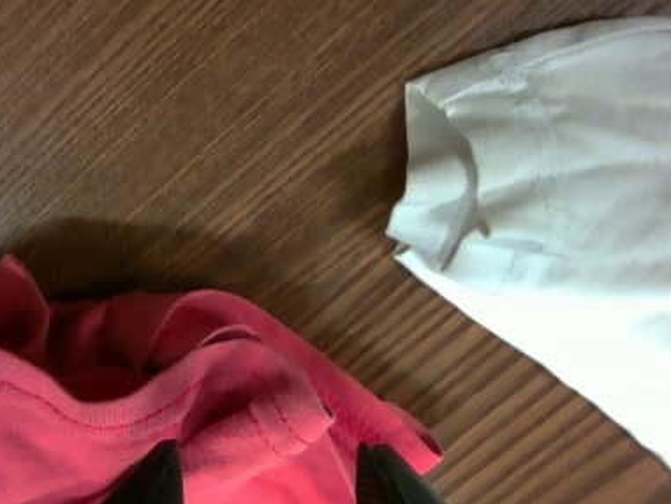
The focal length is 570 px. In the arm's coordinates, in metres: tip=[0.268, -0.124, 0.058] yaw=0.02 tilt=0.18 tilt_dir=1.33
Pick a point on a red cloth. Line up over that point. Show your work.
Red cloth: at (39, 390)
Spot straight below the gripper: (275, 366)
Offset right in the image ≈ -0.053 m
Offset up in the image ≈ -0.004 m
Image right, in the arm's axes = (cos(yaw), sin(yaw)) = (cos(0.02), sin(0.02)) = (1.000, 0.020)
Image up, in the arm's axes = (-sin(yaw), cos(yaw)) = (-0.020, 1.000)
Move = offset right × image right + offset up × image up = -0.053 × (1.000, 0.020) + (-0.004) × (-0.020, 1.000) = (-0.053, -0.005) m
Goal = tip + move = (0.268, -0.124) + (-0.053, -0.005) = (0.215, -0.129) m
Length of the move = √((-0.053)² + (-0.005)²) = 0.053 m
Lined up before the move (within 0.02 m)? 0.053 ≥ 0.02, so no
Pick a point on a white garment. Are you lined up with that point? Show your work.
White garment: at (624, 215)
Spot straight below the gripper: (275, 366)
Offset right in the image ≈ 0.088 m
Offset up in the image ≈ 0.033 m
Image right, in the arm's axes = (cos(yaw), sin(yaw)) = (cos(0.02), sin(0.02)) = (1.000, 0.020)
Image up, in the arm's axes = (-sin(yaw), cos(yaw)) = (-0.020, 1.000)
Move = offset right × image right + offset up × image up = 0.088 × (1.000, 0.020) + 0.033 × (-0.020, 1.000) = (0.087, 0.035) m
Goal = tip + move = (0.268, -0.124) + (0.087, 0.035) = (0.355, -0.089) m
Length of the move = √(0.087² + 0.035²) = 0.094 m
Lined up (within 0.02 m)? 0.094 ≥ 0.02, so no
